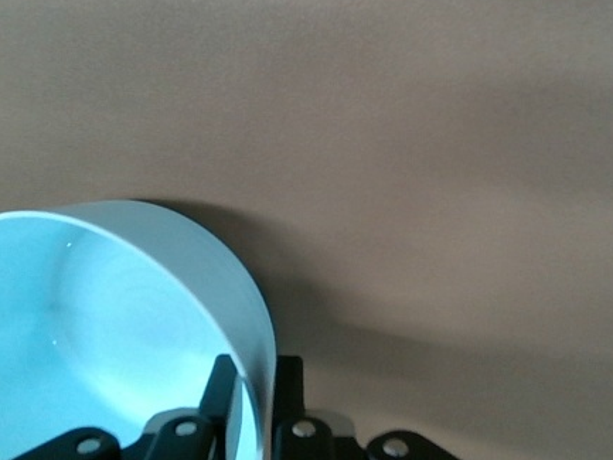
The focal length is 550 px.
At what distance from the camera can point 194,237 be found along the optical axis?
16.7 cm

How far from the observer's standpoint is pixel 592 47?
0.440ft

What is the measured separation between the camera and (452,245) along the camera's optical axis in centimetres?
16.3

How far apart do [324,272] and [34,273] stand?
10.4 cm

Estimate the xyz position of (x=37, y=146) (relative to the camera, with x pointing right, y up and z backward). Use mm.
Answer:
(-96, 30, -191)

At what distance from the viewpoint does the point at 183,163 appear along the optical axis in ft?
0.58

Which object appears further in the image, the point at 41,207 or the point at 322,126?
the point at 41,207

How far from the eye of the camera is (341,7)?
0.480 feet

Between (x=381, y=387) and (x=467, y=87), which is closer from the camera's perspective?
(x=467, y=87)

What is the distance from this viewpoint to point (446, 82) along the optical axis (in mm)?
146

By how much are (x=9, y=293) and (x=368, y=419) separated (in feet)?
0.44

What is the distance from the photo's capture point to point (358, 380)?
7.45 inches

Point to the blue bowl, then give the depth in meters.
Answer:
[82, 337], 0.214 meters

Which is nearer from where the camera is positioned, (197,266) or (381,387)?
(197,266)

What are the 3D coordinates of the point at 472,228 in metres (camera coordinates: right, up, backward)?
(0.048, 0.001, -0.160)

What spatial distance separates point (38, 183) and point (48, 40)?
5.2 centimetres

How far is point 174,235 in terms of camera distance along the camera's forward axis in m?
0.16

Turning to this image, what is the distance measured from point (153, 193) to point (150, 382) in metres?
0.08
